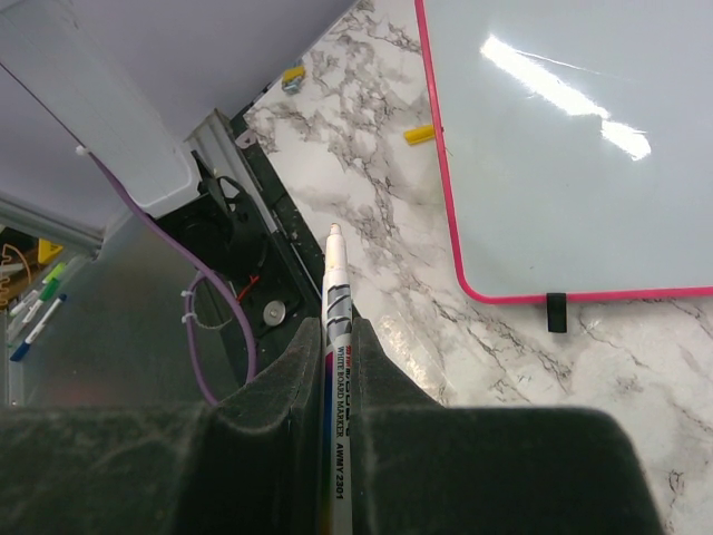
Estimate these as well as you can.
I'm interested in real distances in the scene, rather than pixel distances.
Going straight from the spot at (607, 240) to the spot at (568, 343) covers 0.083m.
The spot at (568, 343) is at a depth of 0.328m.
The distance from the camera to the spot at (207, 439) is 0.033m.
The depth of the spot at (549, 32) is 0.290m.
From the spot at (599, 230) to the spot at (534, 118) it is 0.090m.
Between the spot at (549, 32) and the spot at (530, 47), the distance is 0.014m.
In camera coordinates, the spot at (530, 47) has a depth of 0.297m.
